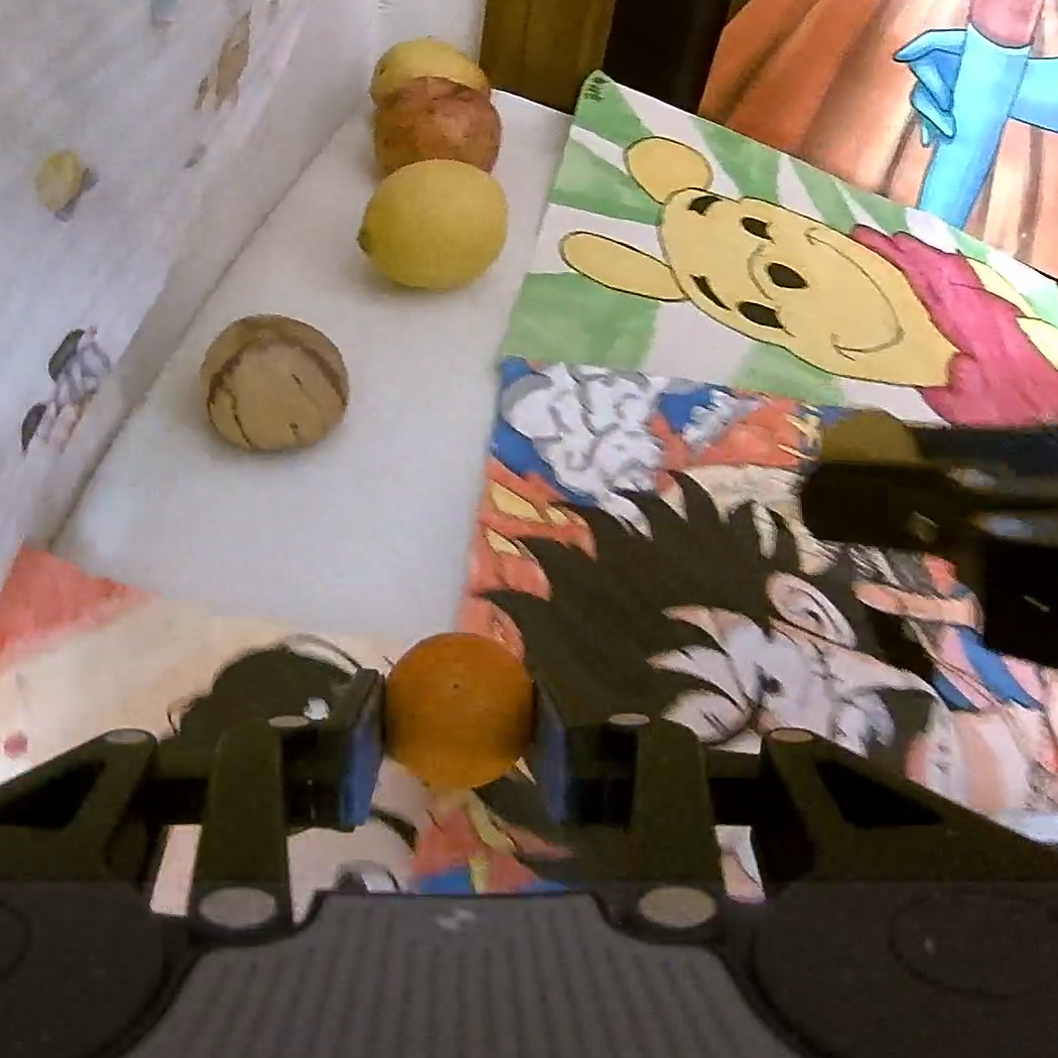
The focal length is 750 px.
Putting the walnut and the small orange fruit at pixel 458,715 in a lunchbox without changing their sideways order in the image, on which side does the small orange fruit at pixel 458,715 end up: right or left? right
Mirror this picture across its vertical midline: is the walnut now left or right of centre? right
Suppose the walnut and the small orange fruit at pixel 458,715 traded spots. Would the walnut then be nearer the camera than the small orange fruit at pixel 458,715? yes
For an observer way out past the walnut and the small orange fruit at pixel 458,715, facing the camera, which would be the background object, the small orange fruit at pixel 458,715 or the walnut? the small orange fruit
